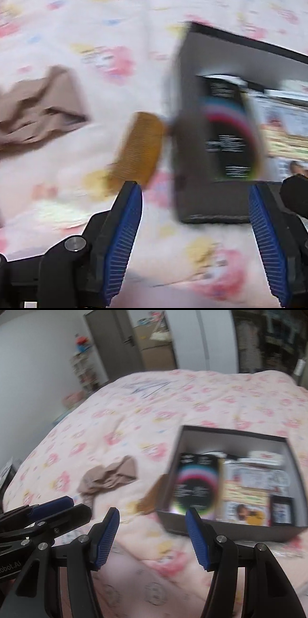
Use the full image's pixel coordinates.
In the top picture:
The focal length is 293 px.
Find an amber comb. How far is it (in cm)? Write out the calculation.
Pixel: (137, 154)
Edges: (120, 147), (158, 165)
Size in the image = √((158 − 120)² + (165 − 147)²) = 42 px
Physical size ≈ 4.9 cm
Depth = focal length × physical size ÷ size in the image = 293 × 4.9 ÷ 42 = 34.2 cm
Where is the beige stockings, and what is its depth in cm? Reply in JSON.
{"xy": [13, 115], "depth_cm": 28.4}
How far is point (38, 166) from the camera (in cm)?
28.8
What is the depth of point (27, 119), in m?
0.298
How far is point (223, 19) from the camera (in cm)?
60.0
